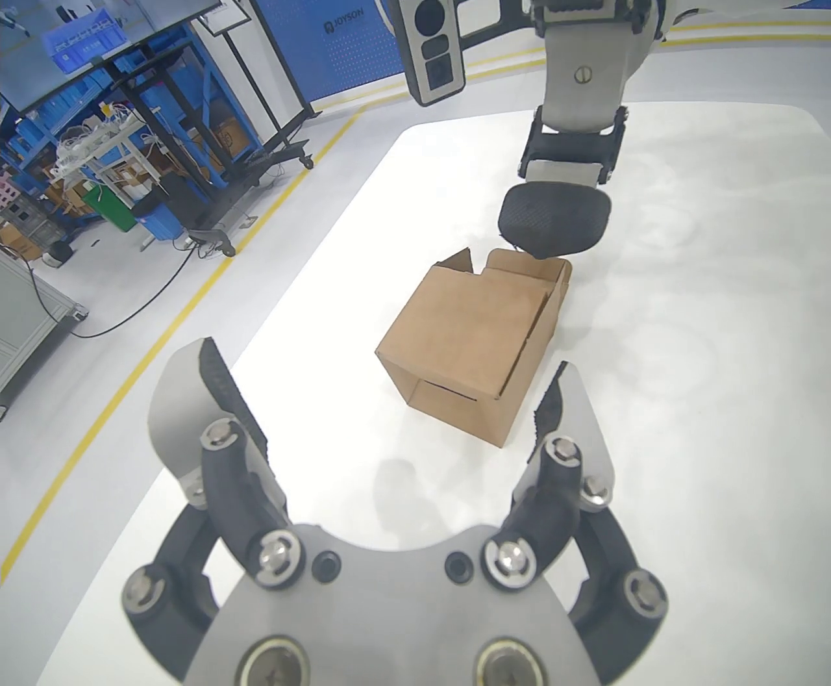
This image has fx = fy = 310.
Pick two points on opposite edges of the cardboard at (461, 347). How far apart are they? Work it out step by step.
Actual span ~ 13.8 cm
Opposite edges: (432, 416), (505, 249)
Span in the image = sqrt((505 - 432)**2 + (416 - 249)**2) = 182 px
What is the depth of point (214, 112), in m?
2.357
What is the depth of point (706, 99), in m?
1.325
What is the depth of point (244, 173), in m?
2.203
